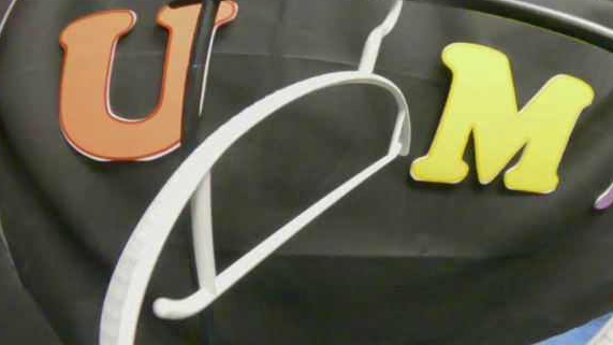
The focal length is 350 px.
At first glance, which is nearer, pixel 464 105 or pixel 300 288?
pixel 464 105

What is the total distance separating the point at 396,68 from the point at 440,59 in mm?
75

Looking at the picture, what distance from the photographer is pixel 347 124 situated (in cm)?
53.2

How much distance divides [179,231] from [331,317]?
0.37 metres

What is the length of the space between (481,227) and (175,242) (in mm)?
583

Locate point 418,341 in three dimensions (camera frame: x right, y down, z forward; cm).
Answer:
(26.9, 48.4, 73.7)

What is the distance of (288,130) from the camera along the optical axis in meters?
0.53

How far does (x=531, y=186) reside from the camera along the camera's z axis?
0.58 meters

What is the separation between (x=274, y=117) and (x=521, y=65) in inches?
16.86

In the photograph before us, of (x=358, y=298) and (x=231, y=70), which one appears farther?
(x=358, y=298)

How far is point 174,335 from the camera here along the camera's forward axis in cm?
68.0

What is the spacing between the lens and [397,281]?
25.14 inches

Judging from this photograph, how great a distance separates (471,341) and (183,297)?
0.78 meters

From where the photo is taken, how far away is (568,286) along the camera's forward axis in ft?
2.19

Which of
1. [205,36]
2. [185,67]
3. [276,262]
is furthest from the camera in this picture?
[276,262]

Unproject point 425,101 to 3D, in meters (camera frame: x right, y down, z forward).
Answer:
(0.183, -0.136, 0.523)

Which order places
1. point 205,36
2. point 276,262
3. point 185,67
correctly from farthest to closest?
point 276,262 > point 185,67 > point 205,36

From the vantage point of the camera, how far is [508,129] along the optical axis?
53.2cm

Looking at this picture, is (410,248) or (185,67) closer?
(185,67)

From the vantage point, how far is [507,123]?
0.53 m

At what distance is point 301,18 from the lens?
46.3 centimetres

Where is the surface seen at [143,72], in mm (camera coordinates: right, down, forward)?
(-258, -182, 466)

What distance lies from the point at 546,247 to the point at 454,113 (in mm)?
450
